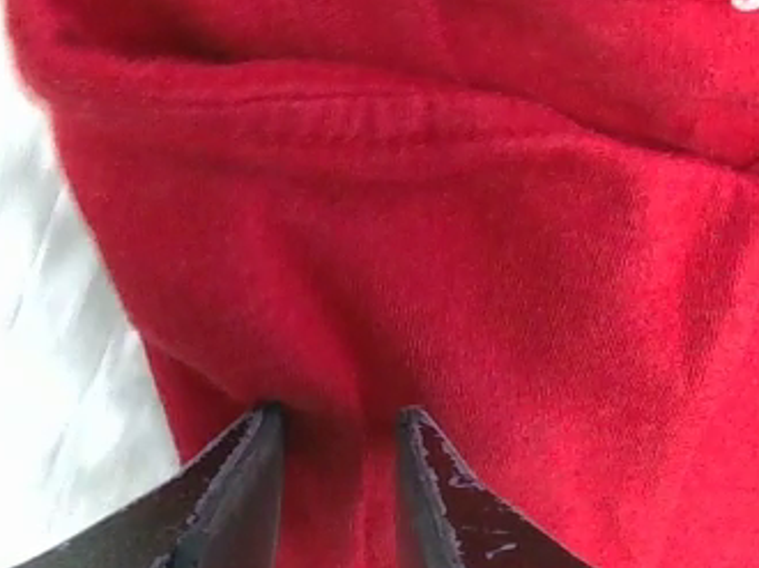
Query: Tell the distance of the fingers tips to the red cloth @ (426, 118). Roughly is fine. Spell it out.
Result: five centimetres
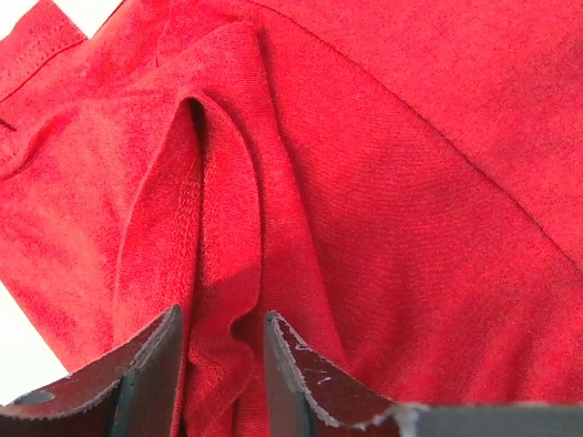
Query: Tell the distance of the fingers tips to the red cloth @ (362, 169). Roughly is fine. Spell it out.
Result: seven centimetres
